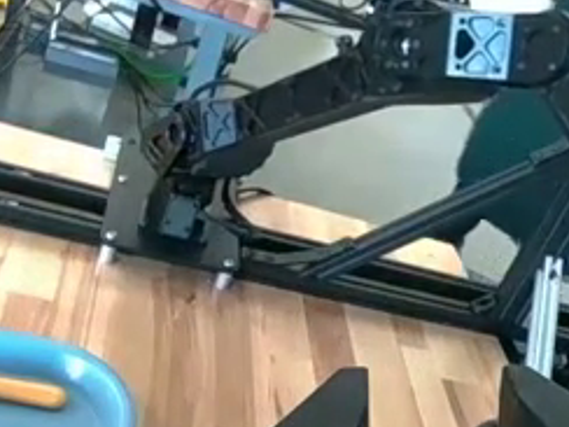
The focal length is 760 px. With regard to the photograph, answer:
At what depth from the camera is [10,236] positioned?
0.68m

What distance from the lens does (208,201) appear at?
2.383 feet

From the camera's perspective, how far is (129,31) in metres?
2.93

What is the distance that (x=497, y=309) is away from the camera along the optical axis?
793mm

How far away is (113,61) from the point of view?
2821 mm

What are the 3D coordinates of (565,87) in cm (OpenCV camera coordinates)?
(15.2, -6.8, 39.7)

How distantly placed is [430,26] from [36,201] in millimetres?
425

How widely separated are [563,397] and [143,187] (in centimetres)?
70.8

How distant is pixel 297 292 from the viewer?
75.2 centimetres

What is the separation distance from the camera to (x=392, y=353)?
2.355 feet

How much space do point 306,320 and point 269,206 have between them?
7.94 inches

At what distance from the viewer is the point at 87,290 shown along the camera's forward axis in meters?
0.65

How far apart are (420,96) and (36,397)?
325 mm

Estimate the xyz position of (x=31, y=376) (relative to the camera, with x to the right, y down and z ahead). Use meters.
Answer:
(-0.175, 0.115, 0.544)

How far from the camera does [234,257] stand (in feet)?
2.38

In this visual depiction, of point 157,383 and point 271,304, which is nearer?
point 157,383

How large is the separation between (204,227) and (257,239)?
6.7 cm

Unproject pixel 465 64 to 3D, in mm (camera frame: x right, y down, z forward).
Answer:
(106, -86, 436)

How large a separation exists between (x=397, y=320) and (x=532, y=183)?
195mm
